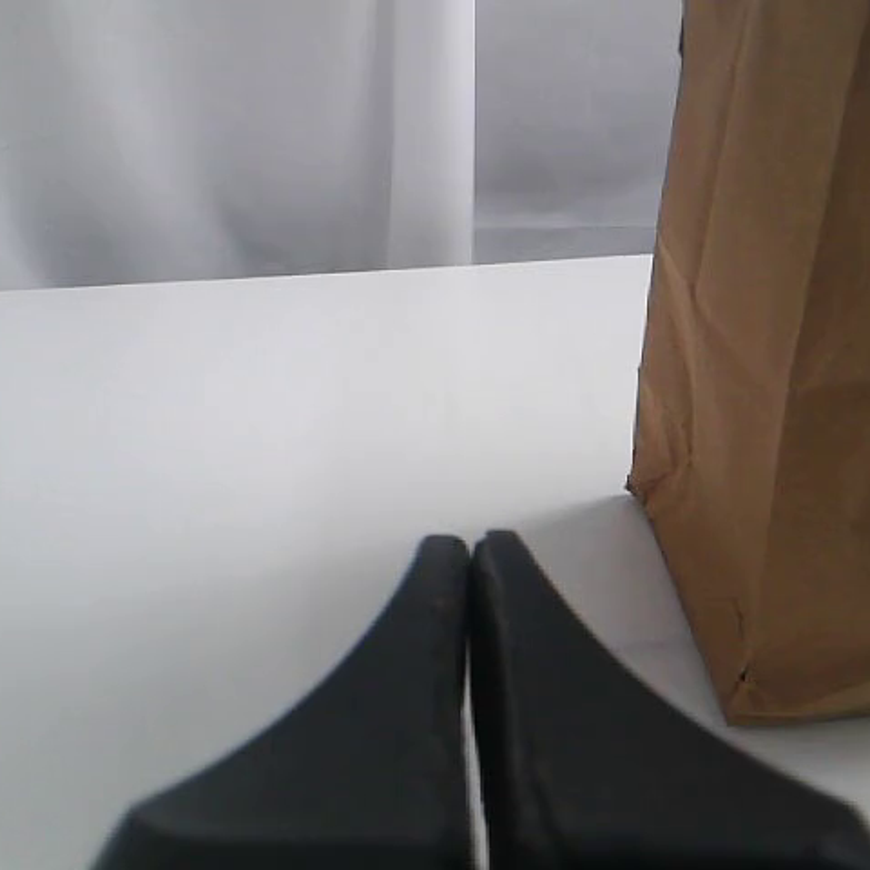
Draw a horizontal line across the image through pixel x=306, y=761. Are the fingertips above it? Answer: Yes.
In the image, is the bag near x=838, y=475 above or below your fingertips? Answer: Above.
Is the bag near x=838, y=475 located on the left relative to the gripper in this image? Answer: No.
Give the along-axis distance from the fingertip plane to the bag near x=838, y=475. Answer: Around 13.6 cm.
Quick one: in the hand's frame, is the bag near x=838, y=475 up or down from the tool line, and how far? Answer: 4.2 cm down.
